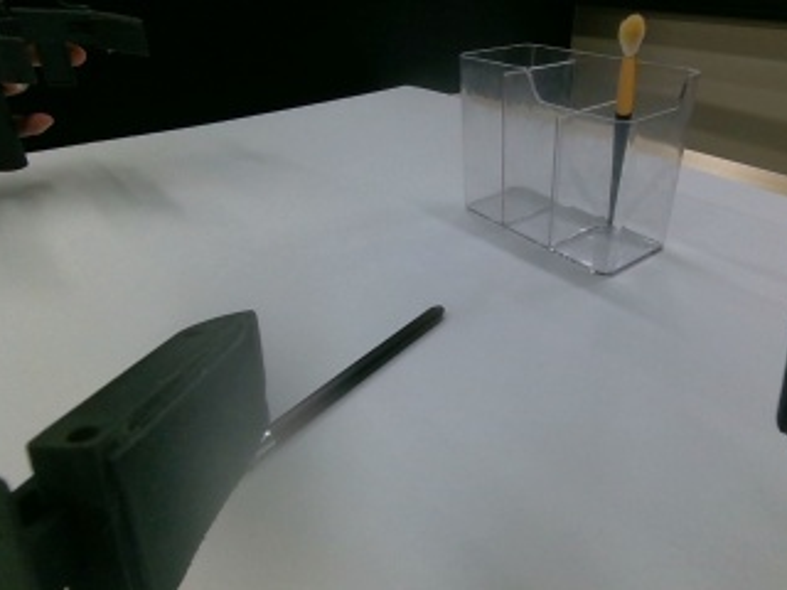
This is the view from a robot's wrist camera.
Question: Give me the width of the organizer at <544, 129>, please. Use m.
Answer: Probably around 0.131 metres.

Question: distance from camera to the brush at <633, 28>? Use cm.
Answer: 20.3 centimetres.

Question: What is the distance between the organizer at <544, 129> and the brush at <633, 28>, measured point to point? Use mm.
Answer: approx 84 millimetres

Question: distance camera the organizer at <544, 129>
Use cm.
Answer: Roughly 28.3 centimetres.

